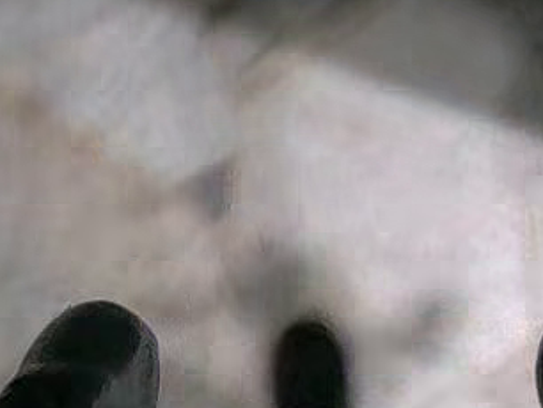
1. what is distance of pixel <165, 291> to the camera
Estimated at 66.0 cm.
2. Could you tell me how far apart pixel <82, 153> and pixel <299, 188> really are?
Around 20.1 cm.
3. depth from camera for pixel <82, 153>
Approximately 67.7 cm.
4. What is the depth value of pixel <299, 188>?
65.8 cm or so.
5. Need depth of pixel <456, 235> from the camera.
Approximately 64.5 cm.
6. How far is pixel <165, 291> away from pixel <178, 165>?
Looks like 11.5 cm.
7. Find the depth of pixel <201, 192>.
Roughly 66.5 cm.
